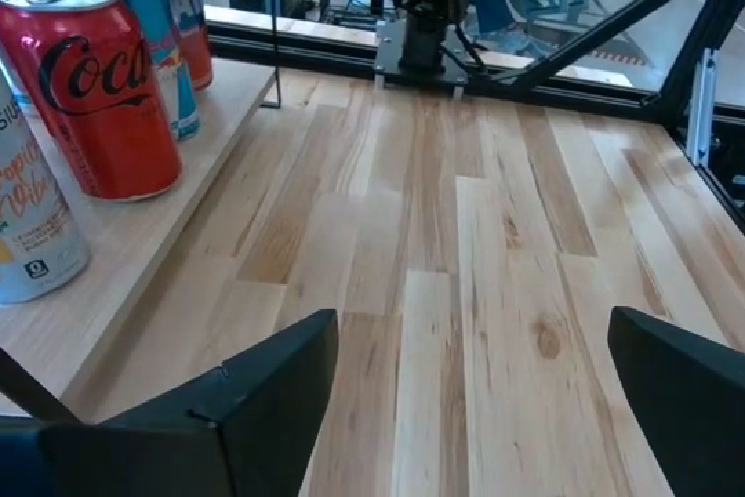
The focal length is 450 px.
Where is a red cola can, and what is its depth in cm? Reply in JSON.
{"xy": [73, 46], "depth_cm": 23.1}
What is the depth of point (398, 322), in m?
0.324
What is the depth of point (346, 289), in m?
0.340
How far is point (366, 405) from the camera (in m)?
0.275
